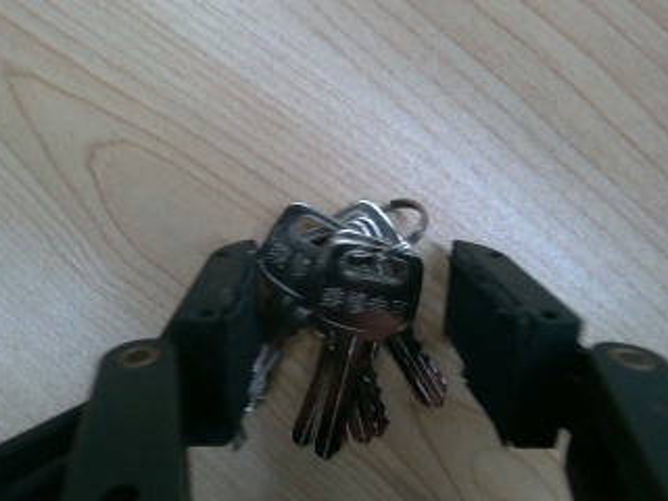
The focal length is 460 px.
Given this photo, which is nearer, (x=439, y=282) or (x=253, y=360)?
(x=253, y=360)

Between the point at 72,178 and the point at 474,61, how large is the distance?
102 mm

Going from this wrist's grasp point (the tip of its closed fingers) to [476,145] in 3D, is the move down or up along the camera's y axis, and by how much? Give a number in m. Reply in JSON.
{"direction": "up", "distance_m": 0.032}

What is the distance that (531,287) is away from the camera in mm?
77

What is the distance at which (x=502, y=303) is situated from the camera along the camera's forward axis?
7.3 cm

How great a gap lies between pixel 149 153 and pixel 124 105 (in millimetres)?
13

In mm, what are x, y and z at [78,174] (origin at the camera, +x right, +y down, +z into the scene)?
(-63, -19, 108)

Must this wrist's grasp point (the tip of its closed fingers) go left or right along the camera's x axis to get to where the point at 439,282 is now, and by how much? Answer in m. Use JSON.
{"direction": "right", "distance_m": 0.021}

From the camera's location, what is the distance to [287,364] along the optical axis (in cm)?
10.7

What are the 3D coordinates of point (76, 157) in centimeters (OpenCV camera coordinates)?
(-6.3, -2.3, 10.8)

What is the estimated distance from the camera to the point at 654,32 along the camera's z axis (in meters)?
0.113

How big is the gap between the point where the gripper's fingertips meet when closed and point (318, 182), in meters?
0.024

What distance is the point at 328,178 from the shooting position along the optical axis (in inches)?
4.34

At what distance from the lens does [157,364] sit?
64mm

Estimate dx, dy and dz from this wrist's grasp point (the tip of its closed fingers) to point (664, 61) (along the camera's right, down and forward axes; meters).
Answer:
(0.076, -0.052, 0.000)

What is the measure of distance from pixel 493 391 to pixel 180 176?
3.26 inches

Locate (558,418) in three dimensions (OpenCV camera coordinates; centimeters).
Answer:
(3.5, 2.6, 7.3)

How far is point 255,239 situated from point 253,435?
0.048 metres

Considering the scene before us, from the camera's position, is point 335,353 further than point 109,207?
No

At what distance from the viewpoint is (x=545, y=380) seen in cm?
7.0

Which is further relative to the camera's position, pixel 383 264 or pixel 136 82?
pixel 136 82

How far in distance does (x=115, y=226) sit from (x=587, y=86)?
0.393 feet

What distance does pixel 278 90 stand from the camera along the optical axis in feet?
0.360

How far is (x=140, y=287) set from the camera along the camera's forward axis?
0.357ft

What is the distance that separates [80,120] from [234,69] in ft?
0.131
